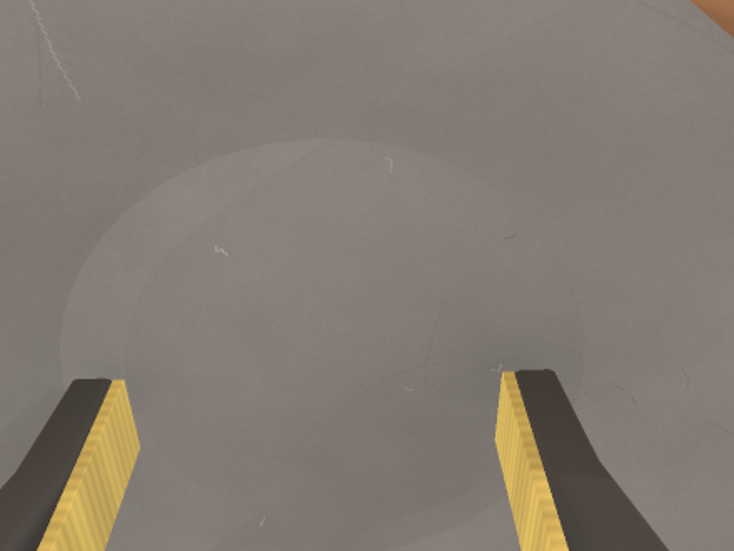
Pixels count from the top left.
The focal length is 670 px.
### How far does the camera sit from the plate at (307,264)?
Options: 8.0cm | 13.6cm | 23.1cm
13.6cm

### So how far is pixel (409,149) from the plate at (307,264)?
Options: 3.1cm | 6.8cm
3.1cm

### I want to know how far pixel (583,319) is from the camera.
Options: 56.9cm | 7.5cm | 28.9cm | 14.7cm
14.7cm

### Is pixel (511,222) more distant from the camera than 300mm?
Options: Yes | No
No

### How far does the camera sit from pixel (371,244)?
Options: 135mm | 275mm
135mm

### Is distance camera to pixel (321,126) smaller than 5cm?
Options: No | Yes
No

